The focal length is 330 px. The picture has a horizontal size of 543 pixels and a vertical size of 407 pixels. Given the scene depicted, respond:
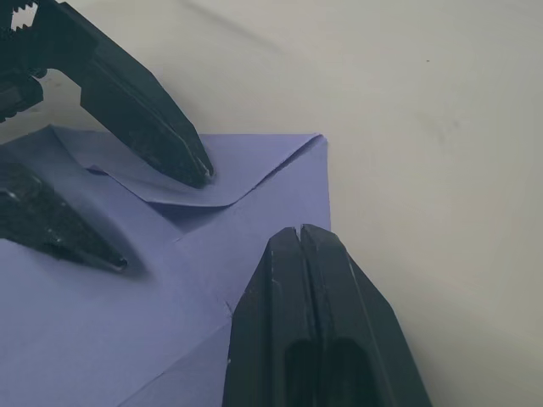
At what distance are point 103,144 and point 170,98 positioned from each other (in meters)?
0.03

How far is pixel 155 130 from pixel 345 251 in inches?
2.94

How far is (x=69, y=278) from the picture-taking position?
0.10m

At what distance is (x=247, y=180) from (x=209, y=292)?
0.04 meters

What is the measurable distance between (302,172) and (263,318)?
0.07m

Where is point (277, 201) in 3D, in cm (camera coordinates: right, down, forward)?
(0.2, 0.0, 11.2)

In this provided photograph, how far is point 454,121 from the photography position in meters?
0.13

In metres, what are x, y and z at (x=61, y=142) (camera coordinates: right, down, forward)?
(-0.081, -0.023, 0.126)

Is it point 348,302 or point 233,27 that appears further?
point 233,27

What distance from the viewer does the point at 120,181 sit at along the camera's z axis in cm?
11.5

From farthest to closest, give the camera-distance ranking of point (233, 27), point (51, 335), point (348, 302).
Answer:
point (233, 27) → point (51, 335) → point (348, 302)

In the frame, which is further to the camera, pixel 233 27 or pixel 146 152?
pixel 233 27

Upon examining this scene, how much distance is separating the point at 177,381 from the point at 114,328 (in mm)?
24

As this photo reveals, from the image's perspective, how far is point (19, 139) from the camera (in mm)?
133

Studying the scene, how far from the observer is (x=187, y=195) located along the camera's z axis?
0.12m

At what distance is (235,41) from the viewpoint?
0.573 ft

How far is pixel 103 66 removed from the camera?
0.11m

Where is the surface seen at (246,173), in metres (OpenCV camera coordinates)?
(-0.009, -0.010, 0.118)

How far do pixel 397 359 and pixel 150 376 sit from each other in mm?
61

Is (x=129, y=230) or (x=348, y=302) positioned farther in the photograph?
(x=129, y=230)

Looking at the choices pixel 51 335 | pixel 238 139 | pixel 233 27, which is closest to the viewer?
pixel 51 335

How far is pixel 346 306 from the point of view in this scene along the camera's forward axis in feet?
0.20

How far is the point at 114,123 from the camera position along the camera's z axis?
0.12m
